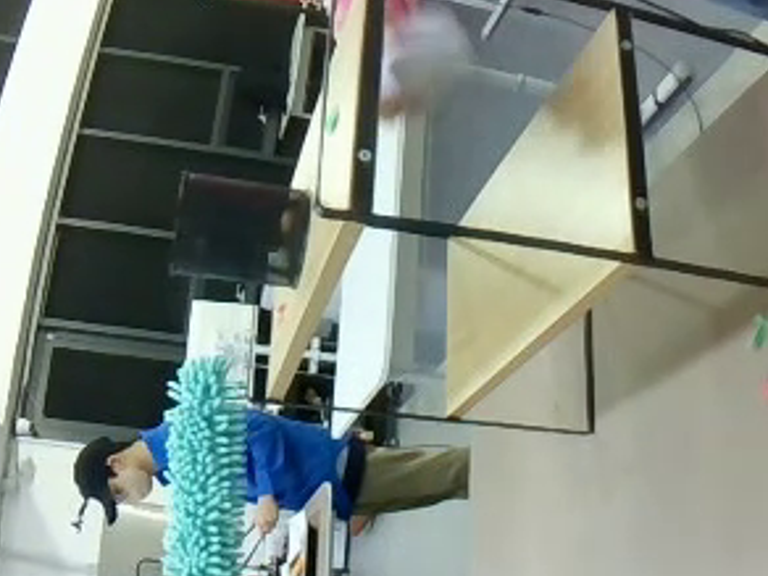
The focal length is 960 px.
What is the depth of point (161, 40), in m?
5.877
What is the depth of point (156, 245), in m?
5.628
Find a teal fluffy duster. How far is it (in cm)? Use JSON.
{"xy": [206, 419], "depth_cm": 102.8}
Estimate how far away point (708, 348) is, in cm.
77.4
